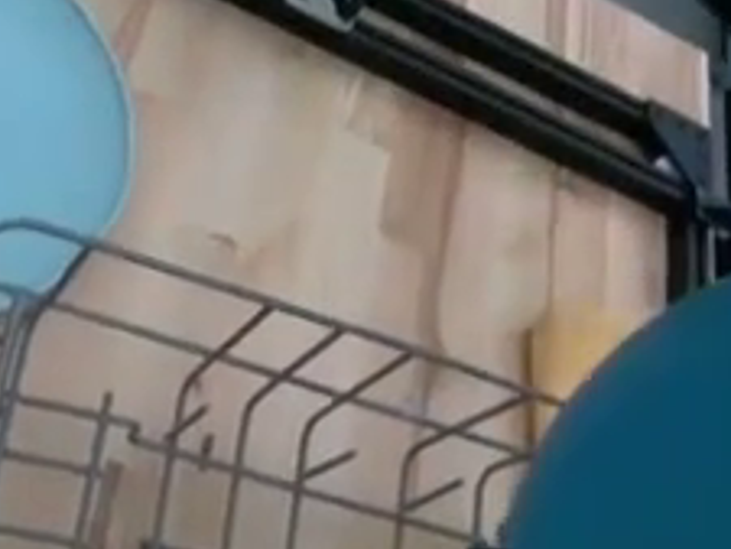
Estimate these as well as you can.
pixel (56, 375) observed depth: 51.2 cm
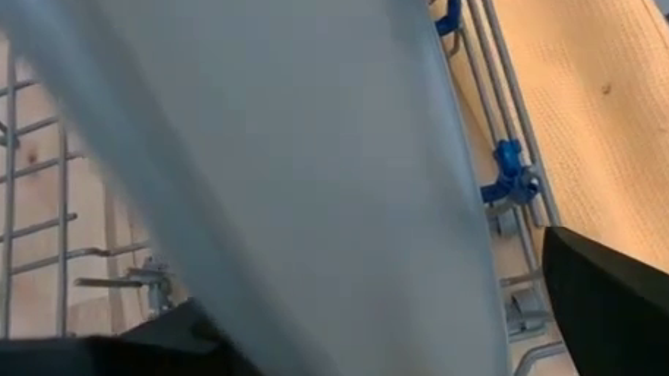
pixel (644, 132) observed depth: 26.8 cm
